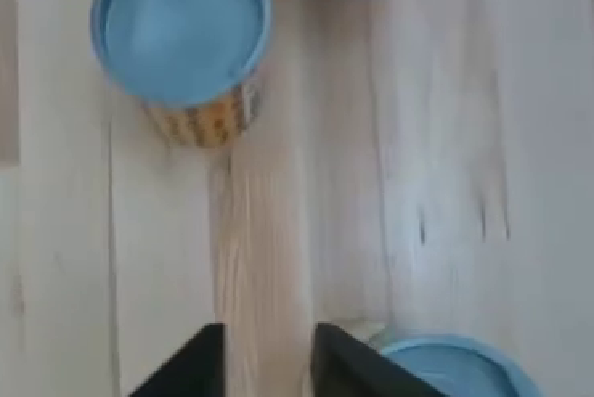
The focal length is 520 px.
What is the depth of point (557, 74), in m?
0.224
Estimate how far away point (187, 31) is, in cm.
18.4
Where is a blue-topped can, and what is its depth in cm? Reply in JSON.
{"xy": [180, 16], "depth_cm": 18.5}
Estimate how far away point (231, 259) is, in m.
0.231
